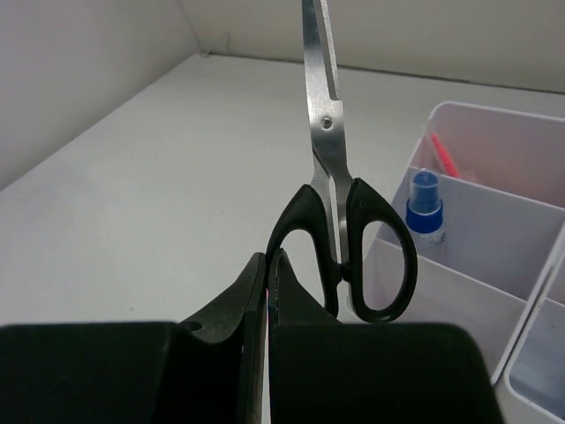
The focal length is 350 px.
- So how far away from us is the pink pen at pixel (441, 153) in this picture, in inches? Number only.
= 9.4
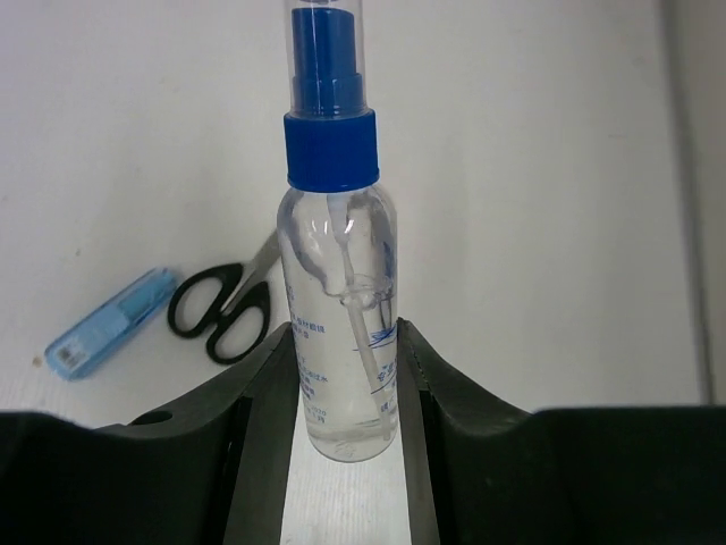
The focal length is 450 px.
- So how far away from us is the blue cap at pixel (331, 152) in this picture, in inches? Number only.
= 3.8
